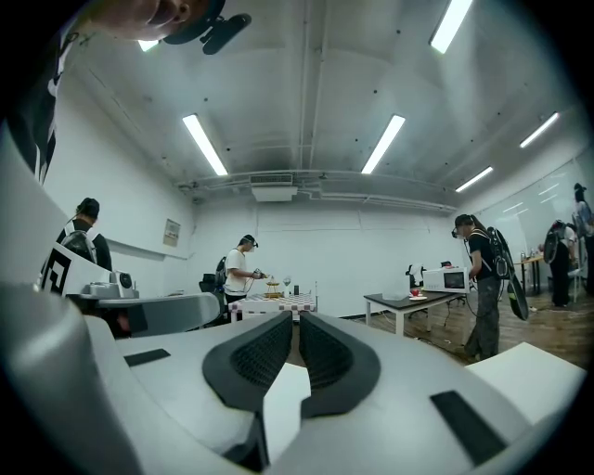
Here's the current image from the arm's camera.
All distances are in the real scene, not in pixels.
distance between point (422,187) and point (179,155): 6.53 metres.
point (179,155)/point (422,187) farther from lens: Point (422,187).
point (332,137) distance to camera: 2.33 metres.
